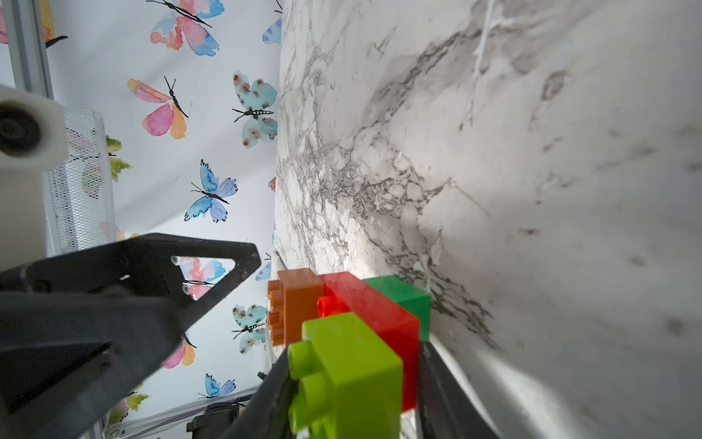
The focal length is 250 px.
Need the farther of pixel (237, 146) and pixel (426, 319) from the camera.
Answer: pixel (237, 146)
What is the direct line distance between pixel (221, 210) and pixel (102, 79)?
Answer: 12.7 inches
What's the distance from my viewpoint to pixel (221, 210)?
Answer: 25.3 inches
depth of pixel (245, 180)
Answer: 25.0 inches
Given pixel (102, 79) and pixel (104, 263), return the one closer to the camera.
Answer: pixel (104, 263)
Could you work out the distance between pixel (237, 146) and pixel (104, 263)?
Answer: 20.9 inches
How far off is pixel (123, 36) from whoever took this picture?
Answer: 18.6 inches
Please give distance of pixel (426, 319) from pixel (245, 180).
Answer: 24.6 inches
